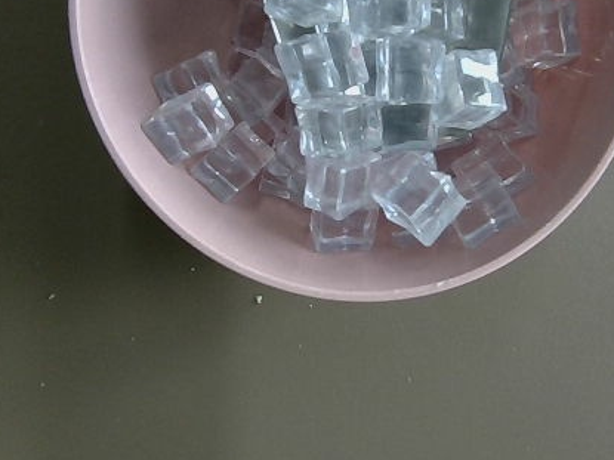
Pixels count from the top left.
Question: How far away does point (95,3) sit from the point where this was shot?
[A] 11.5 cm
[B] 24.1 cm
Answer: [B]

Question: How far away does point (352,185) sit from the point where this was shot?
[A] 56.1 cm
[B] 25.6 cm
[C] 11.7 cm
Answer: [B]

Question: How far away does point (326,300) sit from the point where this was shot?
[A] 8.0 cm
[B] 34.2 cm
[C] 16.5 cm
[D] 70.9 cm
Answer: [B]

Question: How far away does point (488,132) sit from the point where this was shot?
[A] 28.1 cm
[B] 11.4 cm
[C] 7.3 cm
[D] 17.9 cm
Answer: [A]

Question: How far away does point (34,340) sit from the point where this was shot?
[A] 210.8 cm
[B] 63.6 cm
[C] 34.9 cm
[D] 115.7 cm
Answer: [C]

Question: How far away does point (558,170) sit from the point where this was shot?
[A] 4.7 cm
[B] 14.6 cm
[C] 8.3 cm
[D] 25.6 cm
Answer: [D]

